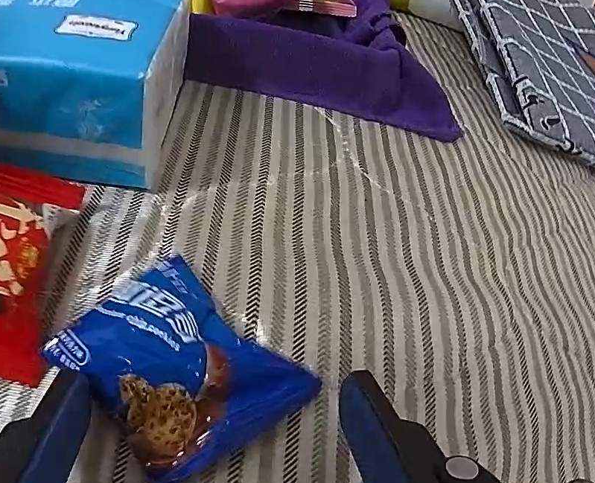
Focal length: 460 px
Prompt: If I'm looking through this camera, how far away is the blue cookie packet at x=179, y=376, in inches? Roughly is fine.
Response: 4in

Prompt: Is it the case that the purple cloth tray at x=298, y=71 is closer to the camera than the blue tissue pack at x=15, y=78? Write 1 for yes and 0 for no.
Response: 0

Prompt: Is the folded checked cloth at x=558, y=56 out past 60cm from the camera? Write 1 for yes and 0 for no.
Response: 0

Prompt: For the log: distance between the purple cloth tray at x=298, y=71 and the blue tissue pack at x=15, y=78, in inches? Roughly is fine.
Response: 6in

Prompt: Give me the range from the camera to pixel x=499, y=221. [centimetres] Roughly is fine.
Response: 22cm

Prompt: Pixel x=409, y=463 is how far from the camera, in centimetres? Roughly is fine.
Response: 8cm

